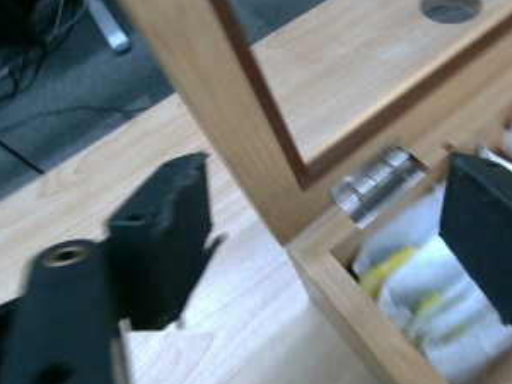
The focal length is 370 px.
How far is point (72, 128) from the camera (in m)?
1.256
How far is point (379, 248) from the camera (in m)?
0.163
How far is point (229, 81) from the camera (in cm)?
10.4
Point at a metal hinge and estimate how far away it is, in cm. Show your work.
Position in the image: (366, 192)
Opposite edges: (345, 210), (410, 155)
Apparent size = sqrt((410 - 345)^2 + (210 - 155)^2) = 85 px
Real size ≈ 3.7 cm
Depth = focal length * real size / apparent size = 370 * 3.7 / 85 = 16.1 cm
